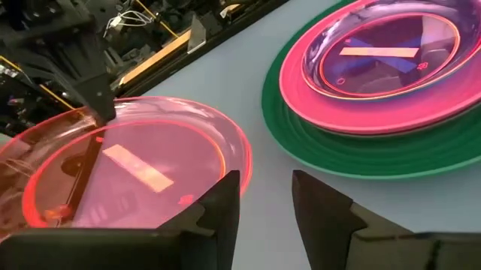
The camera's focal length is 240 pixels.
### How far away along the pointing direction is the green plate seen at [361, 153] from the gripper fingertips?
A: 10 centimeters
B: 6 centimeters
A

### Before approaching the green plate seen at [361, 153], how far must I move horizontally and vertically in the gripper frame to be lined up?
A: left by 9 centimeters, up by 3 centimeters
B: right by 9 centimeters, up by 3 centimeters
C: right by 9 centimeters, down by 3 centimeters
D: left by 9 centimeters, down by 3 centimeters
C

